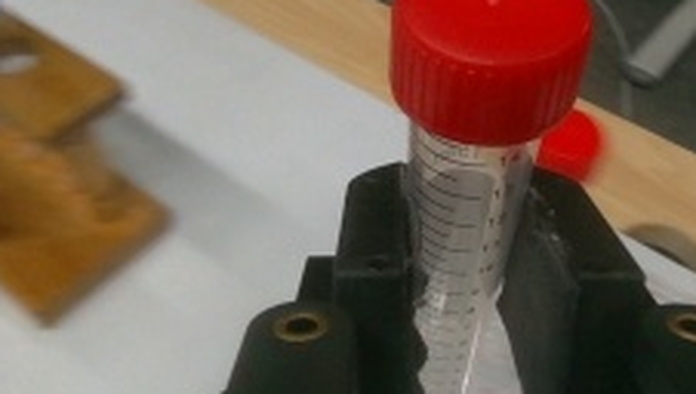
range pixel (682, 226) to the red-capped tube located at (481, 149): 316 millimetres
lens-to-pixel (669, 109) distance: 1267 millimetres
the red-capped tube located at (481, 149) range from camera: 64 millimetres
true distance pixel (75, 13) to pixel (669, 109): 1168 millimetres
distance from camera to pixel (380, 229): 80 millimetres
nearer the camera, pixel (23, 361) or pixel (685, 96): Pixel (23, 361)
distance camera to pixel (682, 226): 336 millimetres
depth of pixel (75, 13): 413 millimetres
